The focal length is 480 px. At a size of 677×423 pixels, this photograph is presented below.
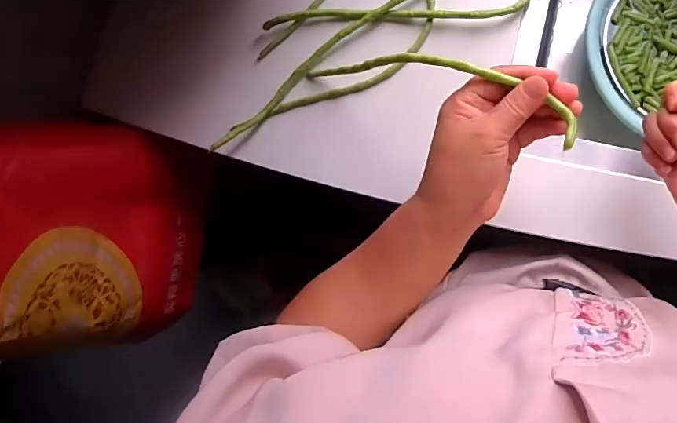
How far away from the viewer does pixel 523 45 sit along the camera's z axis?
41.1 centimetres

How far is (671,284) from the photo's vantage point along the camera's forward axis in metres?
0.411

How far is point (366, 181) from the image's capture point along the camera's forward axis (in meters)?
0.499

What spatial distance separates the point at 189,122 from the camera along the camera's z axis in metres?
0.543

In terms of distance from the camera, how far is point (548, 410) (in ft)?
0.693

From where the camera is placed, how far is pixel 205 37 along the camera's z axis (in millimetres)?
530

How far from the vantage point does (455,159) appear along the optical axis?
0.303m

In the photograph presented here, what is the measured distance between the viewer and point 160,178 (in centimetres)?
58.9

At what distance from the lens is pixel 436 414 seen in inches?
8.86
